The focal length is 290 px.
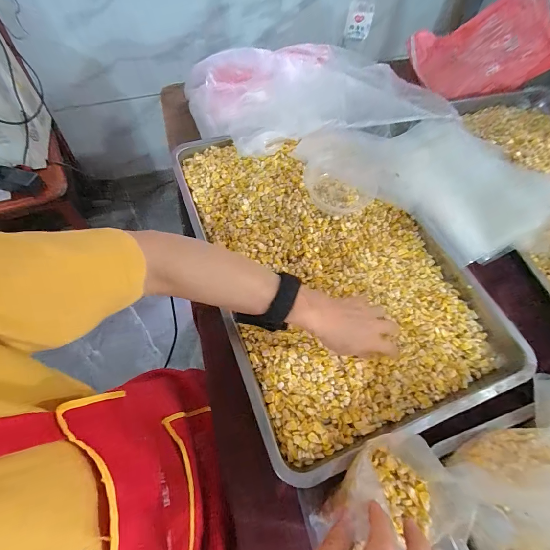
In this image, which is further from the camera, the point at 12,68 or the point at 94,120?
the point at 94,120

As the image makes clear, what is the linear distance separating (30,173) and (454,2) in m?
1.89

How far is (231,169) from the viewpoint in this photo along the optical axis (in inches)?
21.66

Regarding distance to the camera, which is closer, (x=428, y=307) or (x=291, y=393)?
(x=291, y=393)

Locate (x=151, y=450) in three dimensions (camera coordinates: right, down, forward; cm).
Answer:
(-15.1, 21.2, 34.8)

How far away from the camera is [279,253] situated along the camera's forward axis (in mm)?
487

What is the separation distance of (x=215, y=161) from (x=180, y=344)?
0.69 meters

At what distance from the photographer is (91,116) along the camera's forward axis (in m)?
1.09

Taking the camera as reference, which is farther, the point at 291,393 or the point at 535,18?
the point at 535,18

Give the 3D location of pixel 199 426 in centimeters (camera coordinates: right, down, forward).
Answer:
(-11.6, 22.9, 44.1)

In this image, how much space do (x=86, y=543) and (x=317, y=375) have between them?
295mm

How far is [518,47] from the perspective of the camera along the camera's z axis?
27.73 inches

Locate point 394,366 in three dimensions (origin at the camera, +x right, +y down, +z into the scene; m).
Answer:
(0.168, 0.130, 0.428)

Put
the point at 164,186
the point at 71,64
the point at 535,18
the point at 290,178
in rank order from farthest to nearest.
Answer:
the point at 164,186
the point at 71,64
the point at 535,18
the point at 290,178

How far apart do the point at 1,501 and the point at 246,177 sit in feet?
1.62

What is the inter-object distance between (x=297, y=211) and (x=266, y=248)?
84 mm

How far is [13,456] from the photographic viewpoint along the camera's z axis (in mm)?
164

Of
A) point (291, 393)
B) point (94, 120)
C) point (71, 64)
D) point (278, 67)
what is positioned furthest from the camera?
point (94, 120)

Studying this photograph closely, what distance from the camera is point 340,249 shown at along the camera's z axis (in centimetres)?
49.3

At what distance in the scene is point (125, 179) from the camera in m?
1.40

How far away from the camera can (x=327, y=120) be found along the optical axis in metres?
0.55

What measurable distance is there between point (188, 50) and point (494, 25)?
0.94 m

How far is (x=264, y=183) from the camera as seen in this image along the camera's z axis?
0.51m
